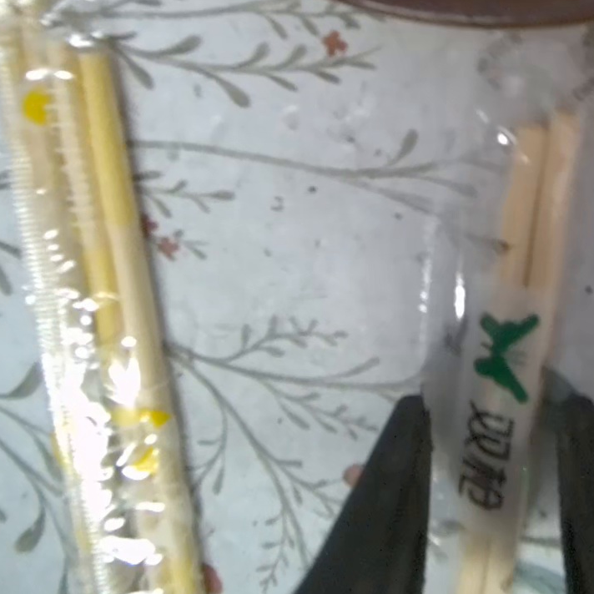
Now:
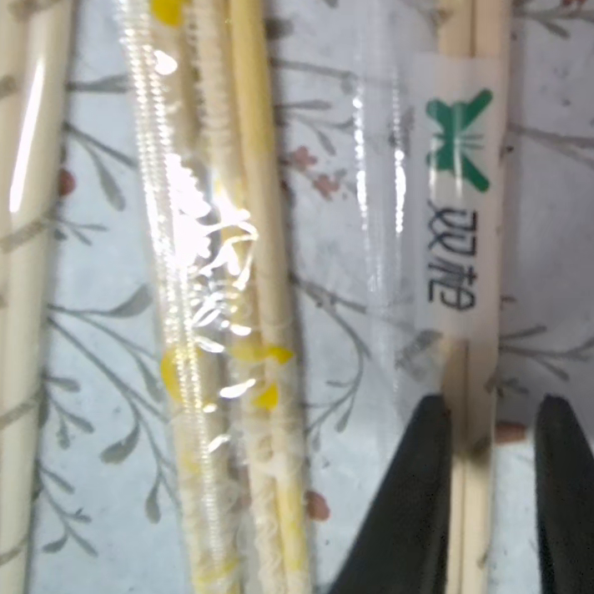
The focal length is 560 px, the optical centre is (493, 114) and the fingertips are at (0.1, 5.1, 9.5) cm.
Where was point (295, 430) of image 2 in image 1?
[180, 495]
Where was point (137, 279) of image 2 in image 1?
[28, 359]
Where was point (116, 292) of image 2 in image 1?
[13, 374]
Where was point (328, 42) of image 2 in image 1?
[151, 118]
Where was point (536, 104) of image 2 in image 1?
[325, 145]
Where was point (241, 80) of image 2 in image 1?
[100, 162]
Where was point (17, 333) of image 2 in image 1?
out of view
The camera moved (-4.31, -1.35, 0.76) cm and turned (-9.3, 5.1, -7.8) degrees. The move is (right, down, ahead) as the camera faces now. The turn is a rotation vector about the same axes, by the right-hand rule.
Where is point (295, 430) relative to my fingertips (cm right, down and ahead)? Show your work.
In image 1: (180, 495)
Lens distortion: small
Corrected for the turn = (180, 495) rotated by (9.3, -5.1, 7.8) degrees = (100, 345)
Parallax in x = 100 - 295 = -195 px
Pixels from centre = 100 - 493 = -393 px
Depth = (focal length * move right - pixels from centre * move ahead) / parallax = (560 * (-4.31) - (-393) * 0.76) / (-195) = (-2413.6 - (-298.68)) / (-195) = -2114.92 / (-195) = 10.8 cm
Right of the camera ~ -3.8 cm
Down from the camera ~ 5.7 cm
Offset = (right, down, depth) - fingertips = (-3.8, 5.7, 10.8) - (0.1, 5.1, 9.5) = (-3.9, 0.6, 1.3) cm
Between the fingers? maybe
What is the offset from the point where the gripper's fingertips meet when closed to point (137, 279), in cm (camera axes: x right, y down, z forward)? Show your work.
In image 1: (28, 359)
Lens distortion: small
Corrected for the turn = (28, 359) rotated by (9.3, -5.1, 7.8) degrees = (-62, 203)
Parallax in x = -62 - 137 = -199 px
Pixels from centre = -62 - 493 = -555 px
Depth = (focal length * move right - pixels from centre * move ahead) / parallax = (560 * (-4.31) - (-555) * 0.76) / (-199) = (-2413.6 - (-421.8)) / (-199) = -1991.8 / (-199) = 10.0 cm
Right of the camera ~ -6.4 cm
Down from the camera ~ 2.8 cm
Offset = (right, down, depth) - fingertips = (-6.4, 2.8, 10.0) - (0.1, 5.1, 9.5) = (-6.5, -2.3, 0.5) cm
Between the fingers? no
